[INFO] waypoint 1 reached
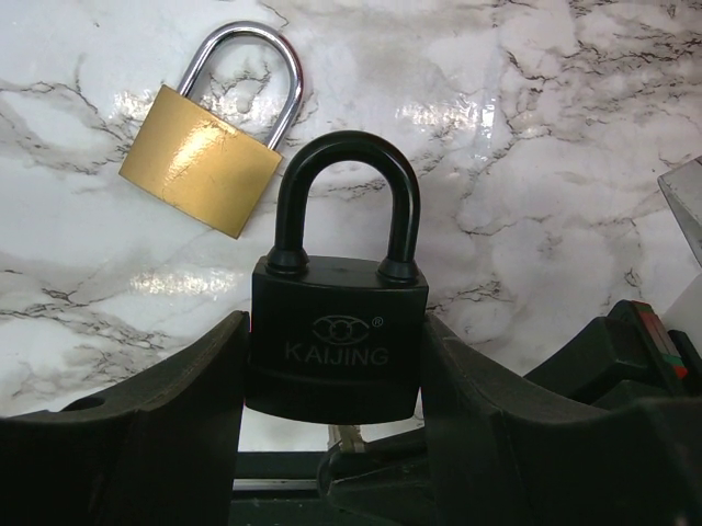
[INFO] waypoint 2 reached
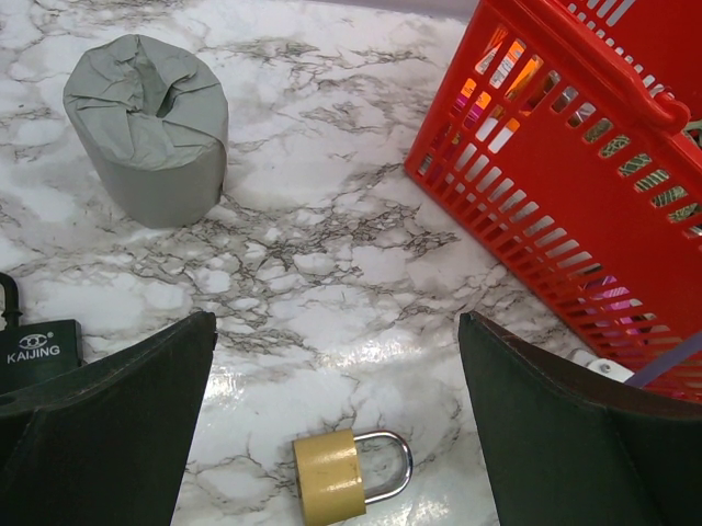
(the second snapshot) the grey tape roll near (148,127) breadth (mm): 105
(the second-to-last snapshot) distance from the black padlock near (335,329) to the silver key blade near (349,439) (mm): 69
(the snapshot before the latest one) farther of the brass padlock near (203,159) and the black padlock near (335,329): brass padlock
